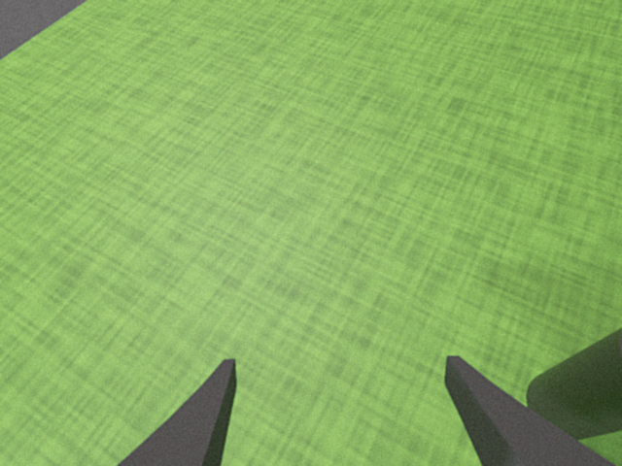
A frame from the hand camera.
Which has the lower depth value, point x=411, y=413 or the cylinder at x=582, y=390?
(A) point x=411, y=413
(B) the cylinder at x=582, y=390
(B)
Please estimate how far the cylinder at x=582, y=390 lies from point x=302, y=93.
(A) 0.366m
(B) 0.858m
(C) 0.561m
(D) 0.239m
(D)
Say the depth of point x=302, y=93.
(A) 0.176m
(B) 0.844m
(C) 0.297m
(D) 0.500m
(C)
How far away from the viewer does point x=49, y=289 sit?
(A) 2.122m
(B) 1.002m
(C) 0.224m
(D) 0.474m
(C)
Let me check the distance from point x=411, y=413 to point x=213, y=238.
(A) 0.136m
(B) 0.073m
(A)
